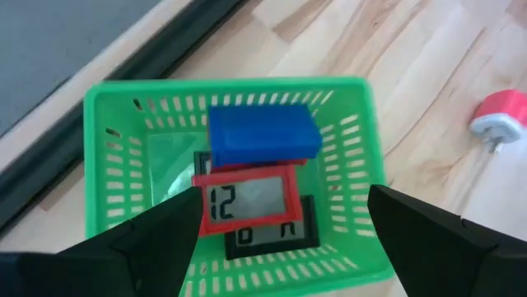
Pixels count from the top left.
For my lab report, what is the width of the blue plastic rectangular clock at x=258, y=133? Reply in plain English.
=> To grasp the blue plastic rectangular clock at x=258, y=133, the gripper must open about 3.3 centimetres.
